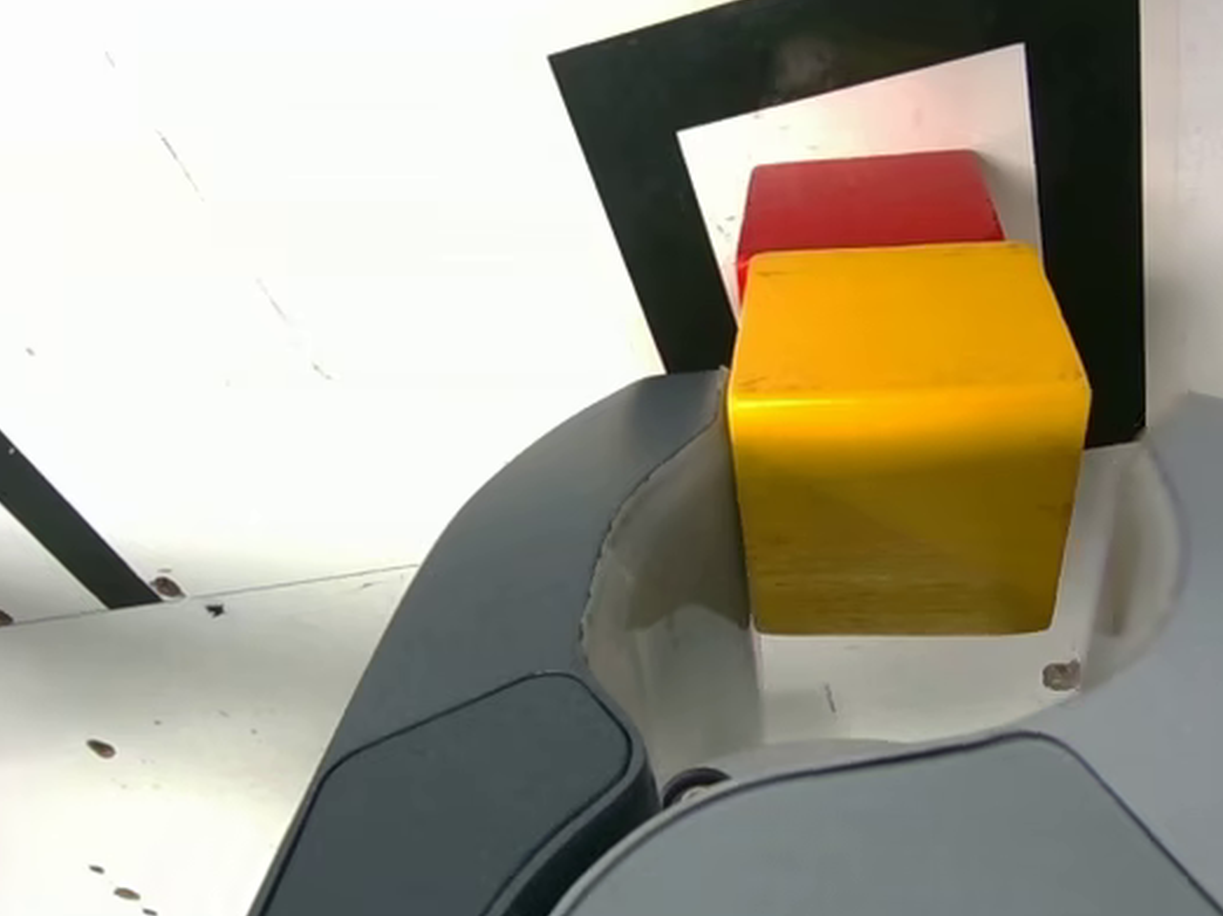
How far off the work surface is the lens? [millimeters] 166
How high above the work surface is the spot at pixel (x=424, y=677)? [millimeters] 119
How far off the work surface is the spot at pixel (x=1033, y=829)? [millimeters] 134
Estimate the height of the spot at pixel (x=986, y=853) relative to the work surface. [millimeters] 136
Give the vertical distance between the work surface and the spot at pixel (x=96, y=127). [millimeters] 0
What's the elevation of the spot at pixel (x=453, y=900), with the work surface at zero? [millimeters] 138
